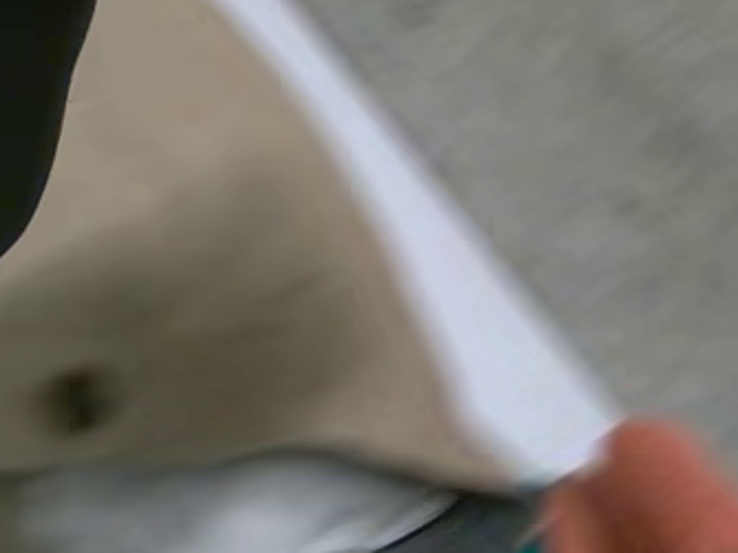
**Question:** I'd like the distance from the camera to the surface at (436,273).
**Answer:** ~562 millimeters.

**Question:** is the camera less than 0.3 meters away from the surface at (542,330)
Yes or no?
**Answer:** No.

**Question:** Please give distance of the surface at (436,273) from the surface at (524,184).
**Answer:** ~107 millimeters.

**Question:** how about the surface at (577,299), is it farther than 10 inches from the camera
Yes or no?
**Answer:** Yes.

